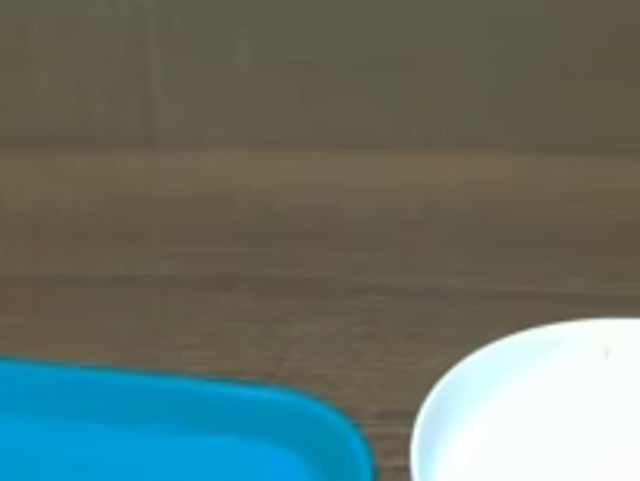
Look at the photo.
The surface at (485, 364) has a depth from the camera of 37.7 cm.
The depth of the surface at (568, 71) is 58.8 cm.
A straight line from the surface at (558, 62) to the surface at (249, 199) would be 19.4 cm long.
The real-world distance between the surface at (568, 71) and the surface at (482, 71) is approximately 5.0 cm.
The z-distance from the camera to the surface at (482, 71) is 59.5 cm.
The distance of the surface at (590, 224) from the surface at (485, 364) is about 17.8 cm.
